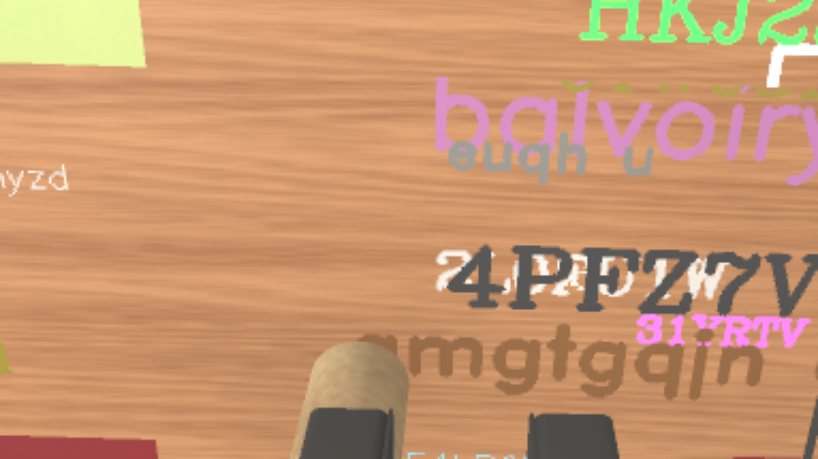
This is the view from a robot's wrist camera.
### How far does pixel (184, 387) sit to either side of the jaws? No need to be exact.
6 cm left.

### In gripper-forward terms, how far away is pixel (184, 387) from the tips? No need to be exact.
5 cm.

